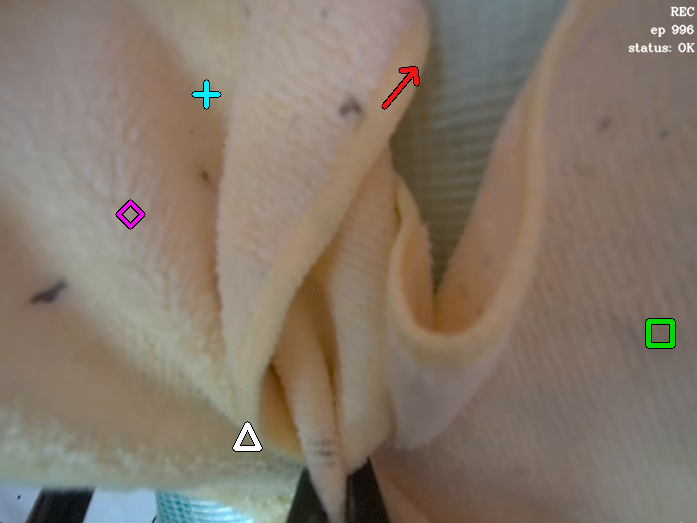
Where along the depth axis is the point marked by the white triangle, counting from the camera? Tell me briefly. Maybe 8.6 cm.
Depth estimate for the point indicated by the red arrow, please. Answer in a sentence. It's roughly 5.8 cm from the lens.
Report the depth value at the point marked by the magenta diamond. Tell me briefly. Looks like 6.0 cm.
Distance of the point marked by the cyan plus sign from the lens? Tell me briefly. About 6.4 cm from the camera.
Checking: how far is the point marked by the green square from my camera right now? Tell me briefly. 6.5 cm.
